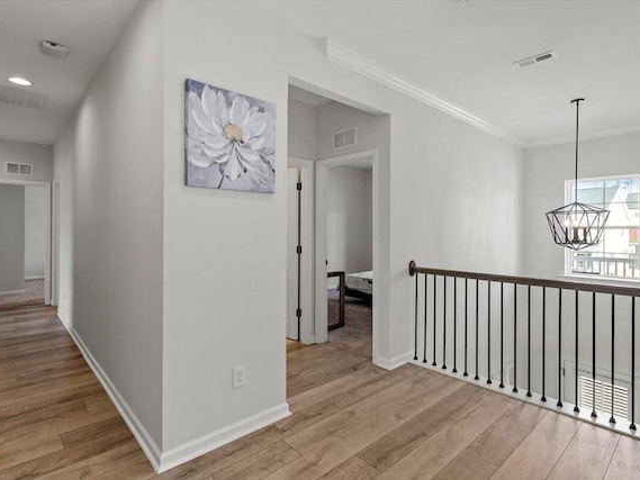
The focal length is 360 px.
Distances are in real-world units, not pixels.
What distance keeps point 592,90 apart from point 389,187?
7.93 ft

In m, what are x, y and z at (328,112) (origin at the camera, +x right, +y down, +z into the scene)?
(0.10, -1.40, 3.96)

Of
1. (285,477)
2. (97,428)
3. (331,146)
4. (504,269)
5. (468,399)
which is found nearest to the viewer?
(285,477)

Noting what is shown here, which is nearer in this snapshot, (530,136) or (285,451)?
(285,451)

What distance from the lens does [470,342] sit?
4.64m

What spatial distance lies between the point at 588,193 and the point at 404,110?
382cm

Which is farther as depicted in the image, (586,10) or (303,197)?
(303,197)

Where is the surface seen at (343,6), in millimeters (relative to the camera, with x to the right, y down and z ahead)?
(152, -1522, 2343)

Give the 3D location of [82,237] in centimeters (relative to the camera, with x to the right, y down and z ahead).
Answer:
(-240, -2, 358)

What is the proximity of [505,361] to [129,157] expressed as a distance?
5.69 m

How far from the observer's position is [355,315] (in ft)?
18.5

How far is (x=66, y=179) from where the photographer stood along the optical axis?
4484 millimetres

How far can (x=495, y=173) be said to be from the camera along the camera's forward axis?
5.11m

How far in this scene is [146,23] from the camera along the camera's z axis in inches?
82.6

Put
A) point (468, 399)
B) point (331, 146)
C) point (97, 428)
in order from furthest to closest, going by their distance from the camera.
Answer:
point (331, 146)
point (468, 399)
point (97, 428)

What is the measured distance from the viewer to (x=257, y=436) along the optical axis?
2.21 metres

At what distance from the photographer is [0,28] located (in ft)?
8.08

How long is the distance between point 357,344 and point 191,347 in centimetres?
248

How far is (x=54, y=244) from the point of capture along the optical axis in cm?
585

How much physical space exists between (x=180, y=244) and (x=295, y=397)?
152cm

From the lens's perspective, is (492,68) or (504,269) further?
(504,269)

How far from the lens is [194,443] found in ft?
6.58

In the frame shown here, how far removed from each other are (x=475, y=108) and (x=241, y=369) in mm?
3856
